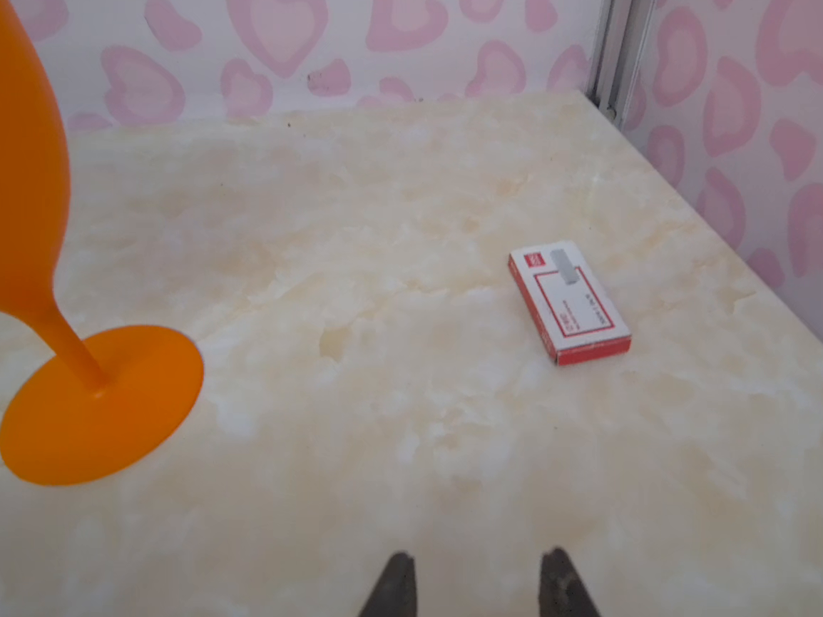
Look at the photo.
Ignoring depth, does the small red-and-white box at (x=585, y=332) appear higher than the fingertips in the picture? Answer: Yes.
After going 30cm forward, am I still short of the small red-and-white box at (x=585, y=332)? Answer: No.
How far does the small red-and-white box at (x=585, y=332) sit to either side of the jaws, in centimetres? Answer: Right: 5.2cm.
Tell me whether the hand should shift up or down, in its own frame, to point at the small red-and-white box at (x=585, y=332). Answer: Down.
